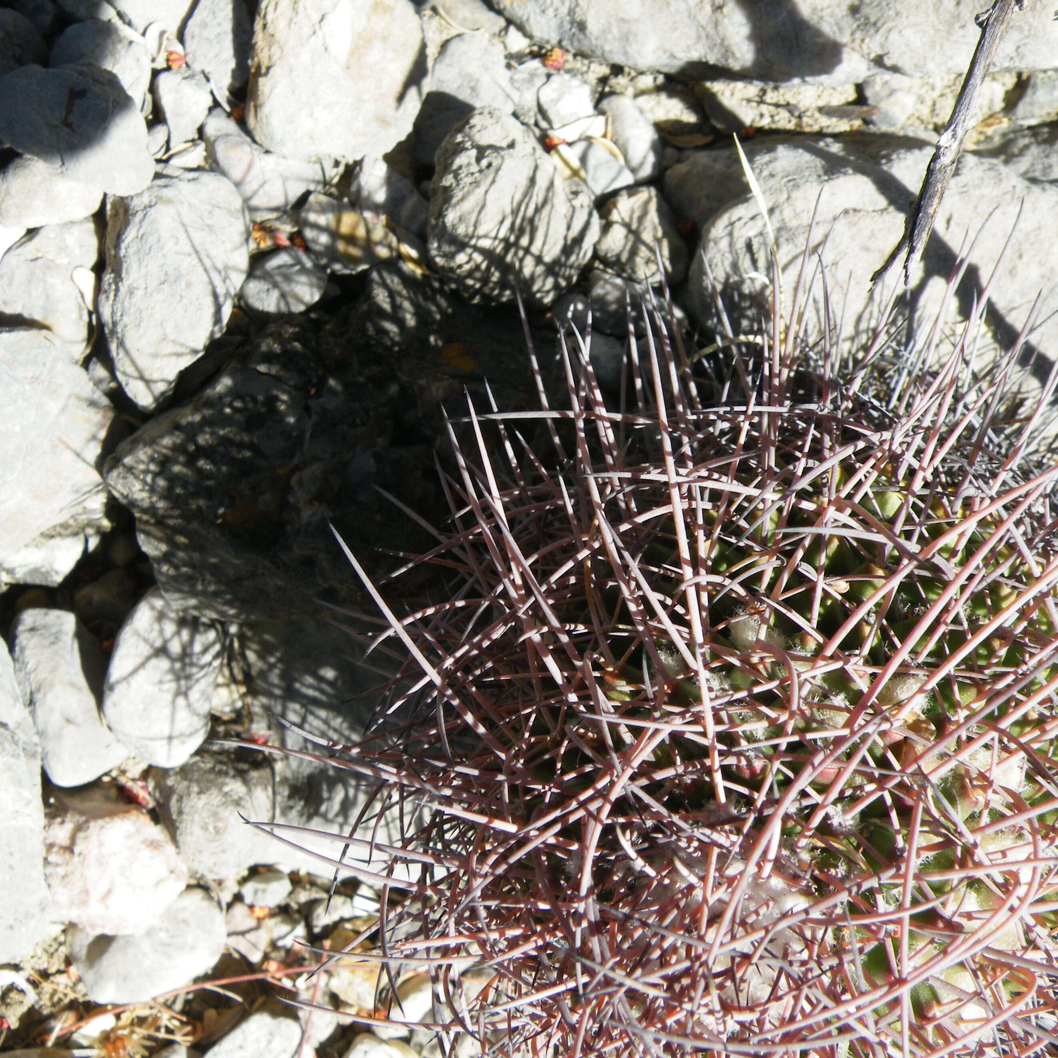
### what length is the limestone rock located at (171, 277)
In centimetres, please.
approximately 5.1 cm

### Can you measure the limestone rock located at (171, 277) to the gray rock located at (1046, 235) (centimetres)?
approximately 18.5 cm

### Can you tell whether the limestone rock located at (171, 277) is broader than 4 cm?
no

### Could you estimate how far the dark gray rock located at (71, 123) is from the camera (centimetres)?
approximately 24.2 cm

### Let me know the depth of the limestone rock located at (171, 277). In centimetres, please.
approximately 25.1 cm

